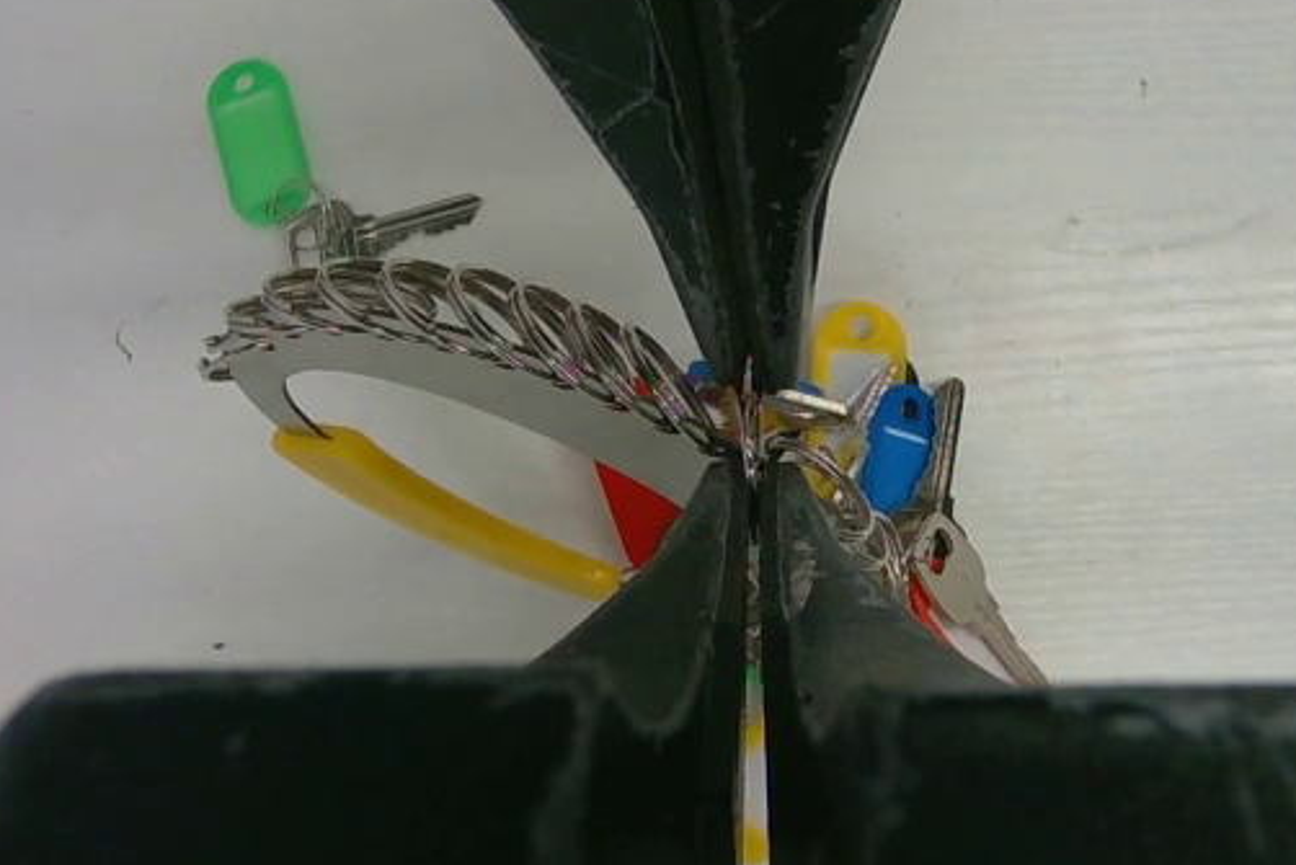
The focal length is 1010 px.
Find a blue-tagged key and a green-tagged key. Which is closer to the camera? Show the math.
Blue-tagged key: pixel (902, 424), depth ≈ 22.1 cm
Green-tagged key: pixel (249, 101), depth ≈ 26.3 cm
Comparison: 22.1 < 26.3
Closer: blue-tagged key
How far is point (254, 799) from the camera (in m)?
0.03
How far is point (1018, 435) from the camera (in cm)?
23.4
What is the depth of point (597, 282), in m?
0.25
